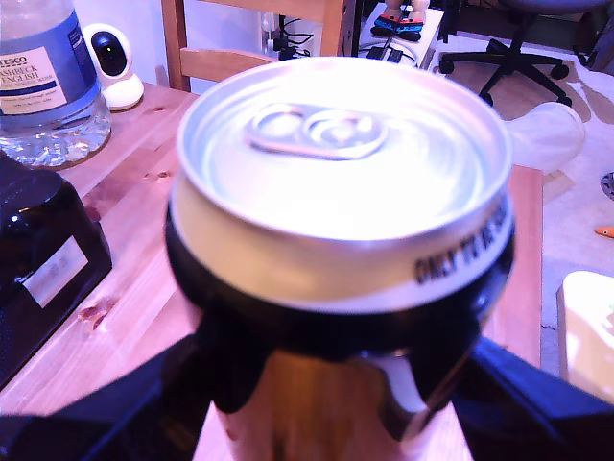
Tell me the distance from the camera to point column 65, row 396. (Unit: centimetres) Answer: About 37.8 centimeters.
I want to know how far point column 212, row 284 is from the camera. (Unit: centimetres) Answer: About 6.1 centimeters.
What's the spatial distance between point column 566, row 389 and point column 212, row 284 in centimetres? Answer: About 7.3 centimeters.
In this picture, how far from the camera is point column 536, row 297 in centimetres? Answer: About 47.0 centimeters.
